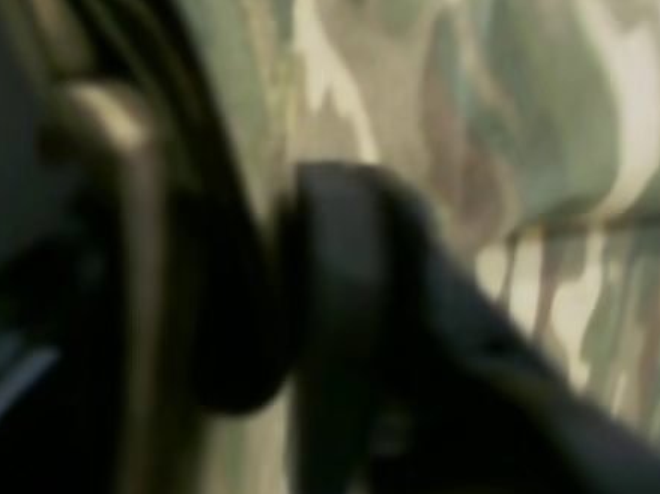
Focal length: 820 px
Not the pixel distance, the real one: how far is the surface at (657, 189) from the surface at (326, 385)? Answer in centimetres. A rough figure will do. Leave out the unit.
12
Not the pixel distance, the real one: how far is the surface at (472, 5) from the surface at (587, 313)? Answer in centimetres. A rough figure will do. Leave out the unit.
8
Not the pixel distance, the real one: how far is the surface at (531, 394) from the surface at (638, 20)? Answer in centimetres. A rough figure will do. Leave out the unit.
14
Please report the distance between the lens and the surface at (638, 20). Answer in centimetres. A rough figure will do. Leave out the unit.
19
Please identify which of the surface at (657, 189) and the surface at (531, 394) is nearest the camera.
surface at (531, 394)
